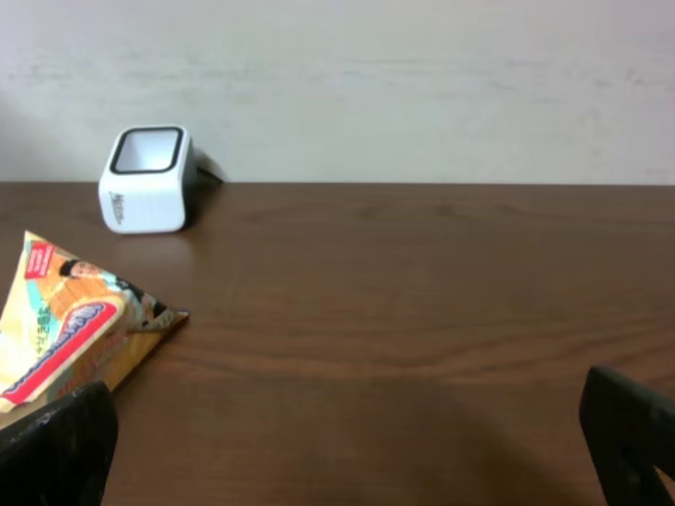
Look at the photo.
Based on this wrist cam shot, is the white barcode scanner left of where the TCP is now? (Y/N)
Y.
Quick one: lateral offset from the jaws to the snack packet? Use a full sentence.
Lining my fingers up with the snack packet takes a sideways move of 16 centimeters to the left.
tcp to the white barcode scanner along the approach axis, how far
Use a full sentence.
Measured along the approach axis, the fingertips are short of the white barcode scanner by 38 centimeters.
